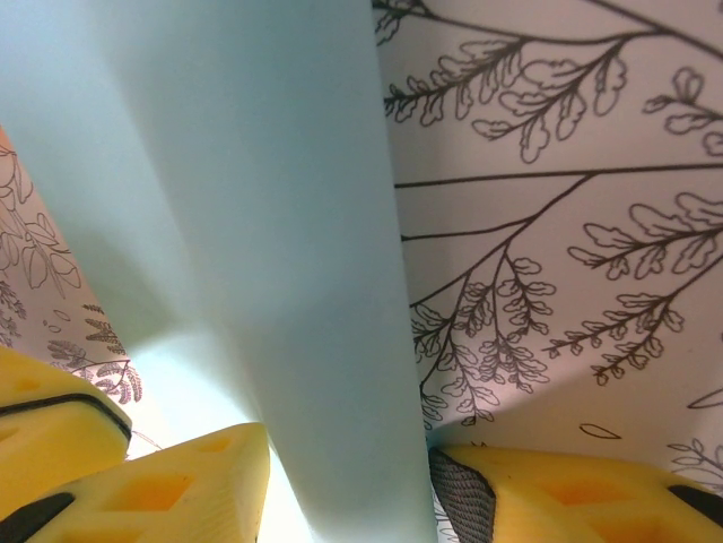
The depth of the paper at (261, 226) is 3 inches.
From the viewpoint of this photo, the spot at (330, 475) is 4 inches away.
Measured point to point, the paper at (261, 226) and the spot at (330, 475) are 2 inches apart.
Depth comparison of the spot at (176, 431) and the spot at (613, 384): the farther is the spot at (176, 431).
Measured from the camera, the spot at (138, 447) sits behind the spot at (104, 78) by 3 inches.
